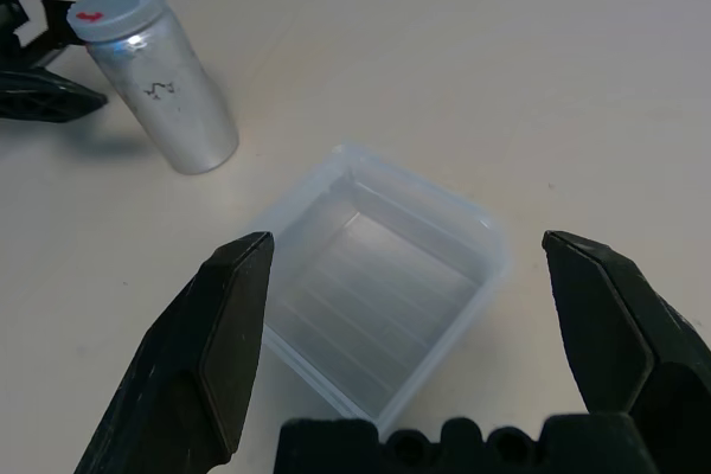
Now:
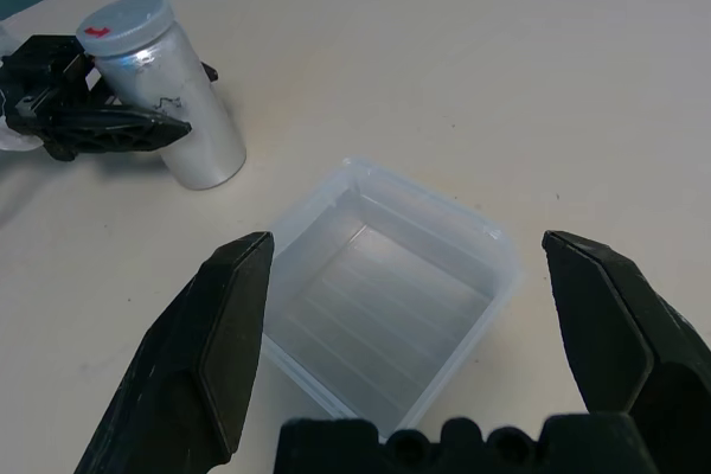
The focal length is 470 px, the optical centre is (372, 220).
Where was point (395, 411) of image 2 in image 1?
[383, 392]
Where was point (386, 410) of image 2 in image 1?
[376, 392]
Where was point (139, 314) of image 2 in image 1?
[134, 299]
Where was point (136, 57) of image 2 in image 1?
[129, 42]
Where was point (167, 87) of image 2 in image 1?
[160, 72]
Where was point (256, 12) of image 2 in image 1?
out of view
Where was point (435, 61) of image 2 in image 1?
[429, 47]
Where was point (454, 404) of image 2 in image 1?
[443, 388]
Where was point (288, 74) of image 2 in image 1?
[281, 58]
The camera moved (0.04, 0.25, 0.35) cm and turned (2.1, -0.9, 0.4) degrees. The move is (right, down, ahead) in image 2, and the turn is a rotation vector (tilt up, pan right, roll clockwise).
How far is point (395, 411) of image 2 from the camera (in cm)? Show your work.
Same point in image 1: (383, 392)
Lens distortion: small
With the camera's turn undone = (383, 392) rotated by (-2.1, 0.9, -0.4) degrees = (392, 412)
Disparity in x = 392 - 395 = -3 px, too small to triangulate
Depth by eye: about 19.9 cm
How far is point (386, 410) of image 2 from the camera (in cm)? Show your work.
Same point in image 1: (376, 392)
Lens distortion: small
With the camera's turn undone = (376, 392) rotated by (-2.1, 0.9, -0.4) degrees = (385, 412)
Disparity in y = 412 - 410 = 2 px, too small to triangulate
Depth by eye: about 20.0 cm
